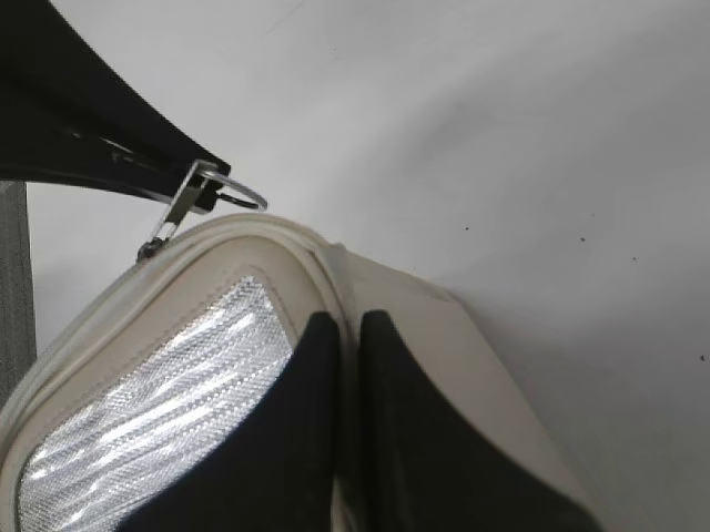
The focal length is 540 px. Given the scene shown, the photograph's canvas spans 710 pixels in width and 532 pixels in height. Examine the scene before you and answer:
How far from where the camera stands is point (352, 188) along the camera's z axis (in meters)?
0.305

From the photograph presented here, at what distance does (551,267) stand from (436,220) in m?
0.061

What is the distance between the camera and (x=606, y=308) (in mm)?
234

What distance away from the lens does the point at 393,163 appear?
0.296 meters

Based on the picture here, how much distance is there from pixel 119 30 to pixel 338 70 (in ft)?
0.716

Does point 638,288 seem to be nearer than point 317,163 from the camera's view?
Yes

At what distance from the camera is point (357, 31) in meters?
0.324

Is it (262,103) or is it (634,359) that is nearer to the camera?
(634,359)

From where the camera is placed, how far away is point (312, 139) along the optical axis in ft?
1.065

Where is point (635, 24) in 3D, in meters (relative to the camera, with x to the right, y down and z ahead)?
(0.127, -0.101, 0.251)

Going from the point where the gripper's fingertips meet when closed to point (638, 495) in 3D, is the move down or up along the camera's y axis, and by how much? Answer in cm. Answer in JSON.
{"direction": "down", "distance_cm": 7.3}

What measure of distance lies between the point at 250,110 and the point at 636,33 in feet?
0.727

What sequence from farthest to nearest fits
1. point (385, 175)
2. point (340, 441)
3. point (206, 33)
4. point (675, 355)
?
point (206, 33) > point (385, 175) > point (675, 355) > point (340, 441)

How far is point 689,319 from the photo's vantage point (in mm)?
219

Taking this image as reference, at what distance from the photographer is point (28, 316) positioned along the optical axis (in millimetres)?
419

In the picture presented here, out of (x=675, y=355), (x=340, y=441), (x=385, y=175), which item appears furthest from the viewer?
(x=385, y=175)

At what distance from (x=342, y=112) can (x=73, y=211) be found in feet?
0.770

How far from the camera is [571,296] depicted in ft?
0.792

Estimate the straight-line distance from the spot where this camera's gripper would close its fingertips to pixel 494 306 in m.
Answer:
0.150

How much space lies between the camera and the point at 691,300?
0.721ft

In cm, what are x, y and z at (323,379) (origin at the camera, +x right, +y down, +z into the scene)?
(-0.6, 2.2, 9.0)

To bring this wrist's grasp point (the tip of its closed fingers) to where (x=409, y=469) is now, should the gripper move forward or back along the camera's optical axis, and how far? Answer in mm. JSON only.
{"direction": "back", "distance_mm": 55}

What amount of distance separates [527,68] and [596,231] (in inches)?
3.51

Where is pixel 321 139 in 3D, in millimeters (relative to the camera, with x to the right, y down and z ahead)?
(-21, -63, 322)

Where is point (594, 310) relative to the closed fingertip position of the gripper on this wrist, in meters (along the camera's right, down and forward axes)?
(0.103, 0.003, 0.115)

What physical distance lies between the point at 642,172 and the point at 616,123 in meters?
0.026
